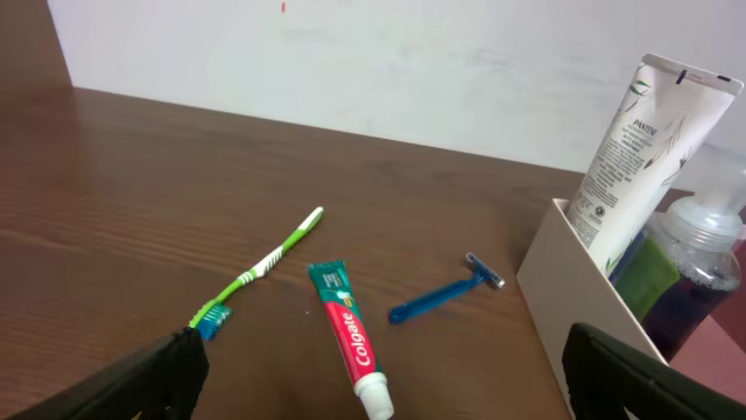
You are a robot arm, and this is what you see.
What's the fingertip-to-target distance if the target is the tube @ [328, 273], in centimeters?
23.3 centimeters

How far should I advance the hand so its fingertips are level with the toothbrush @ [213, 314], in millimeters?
144 millimeters

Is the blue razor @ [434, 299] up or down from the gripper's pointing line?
down

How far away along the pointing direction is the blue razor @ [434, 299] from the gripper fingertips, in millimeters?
187 millimeters

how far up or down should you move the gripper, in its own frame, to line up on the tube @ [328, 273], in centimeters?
11.8 centimeters down

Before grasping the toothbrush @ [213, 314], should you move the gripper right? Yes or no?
no

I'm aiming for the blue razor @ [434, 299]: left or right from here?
right

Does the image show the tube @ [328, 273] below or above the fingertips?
above

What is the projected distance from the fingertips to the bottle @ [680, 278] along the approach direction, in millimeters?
137 millimeters

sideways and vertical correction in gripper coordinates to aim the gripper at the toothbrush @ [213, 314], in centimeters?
11.9 centimeters left and 11.8 centimeters down

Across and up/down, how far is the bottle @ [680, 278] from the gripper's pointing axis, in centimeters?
20.5 centimeters right and 8.0 centimeters down

